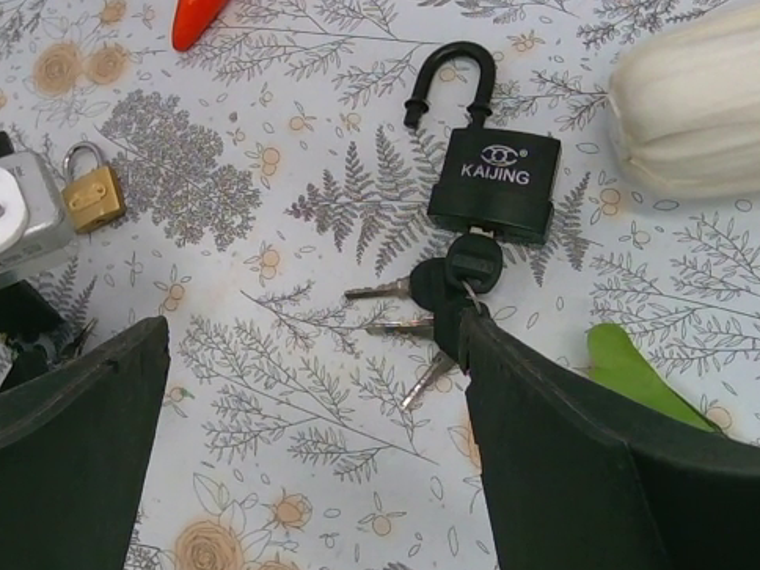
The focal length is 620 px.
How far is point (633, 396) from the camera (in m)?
0.247
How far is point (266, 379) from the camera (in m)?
0.335
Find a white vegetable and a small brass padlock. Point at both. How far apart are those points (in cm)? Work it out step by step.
White vegetable: pixel (715, 99), depth ≈ 22.5 cm
Small brass padlock: pixel (93, 198), depth ≈ 37.8 cm
Gap in the image plane ≈ 28.5 cm
Depth gap = 37.8 - 22.5 = 15.3 cm
Total distance = √(gap in the image plane² + depth gap²) = √(28.5² + 15.3²) = 32.3 cm
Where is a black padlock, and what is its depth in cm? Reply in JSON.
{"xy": [495, 186], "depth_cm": 28.8}
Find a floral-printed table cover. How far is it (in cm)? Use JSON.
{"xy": [306, 500], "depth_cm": 31.6}
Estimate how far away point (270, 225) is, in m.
0.350
